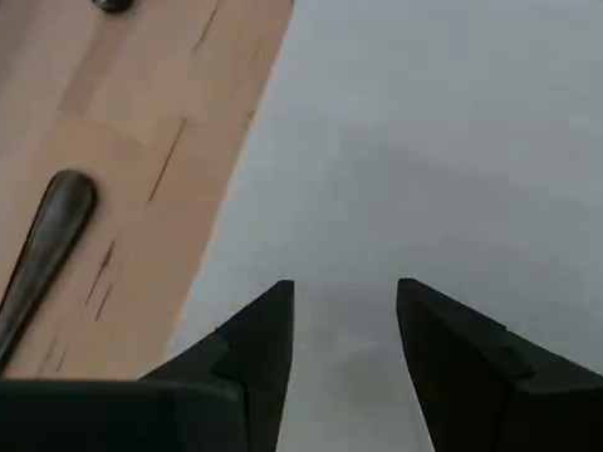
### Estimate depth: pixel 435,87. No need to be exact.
About 13 centimeters.

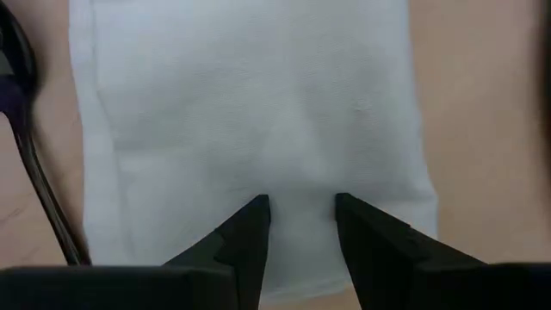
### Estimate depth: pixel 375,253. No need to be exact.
About 7 centimeters.

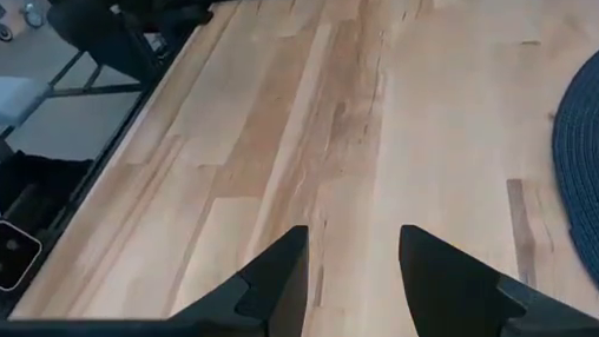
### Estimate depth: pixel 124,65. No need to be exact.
About 207 centimeters.

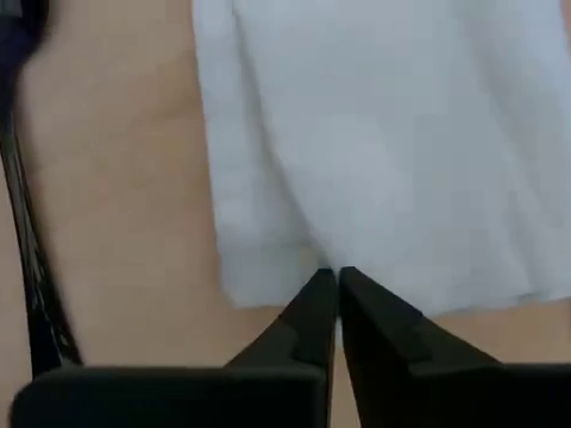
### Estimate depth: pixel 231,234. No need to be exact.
About 13 centimeters.

